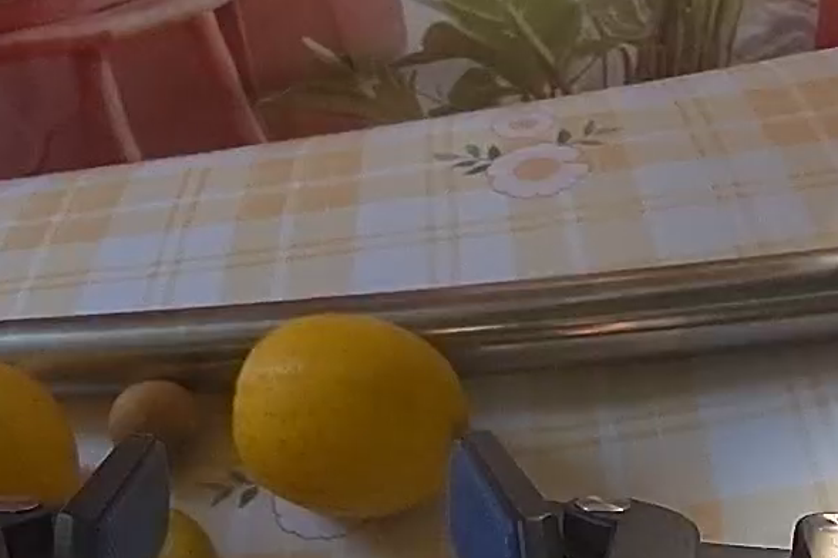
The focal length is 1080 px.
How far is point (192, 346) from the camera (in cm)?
32.9
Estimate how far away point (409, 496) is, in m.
0.27
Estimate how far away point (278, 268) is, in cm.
39.5
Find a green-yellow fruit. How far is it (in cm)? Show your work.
Position in the image: (345, 409)
Opposite edges: (310, 509), (381, 320)
Apparent size = sqrt((381 - 310)**2 + (509 - 320)**2) = 202 px
Real size ~ 5.3 cm
Depth = focal length * real size / apparent size = 1080 * 5.3 / 202 = 28.3 cm
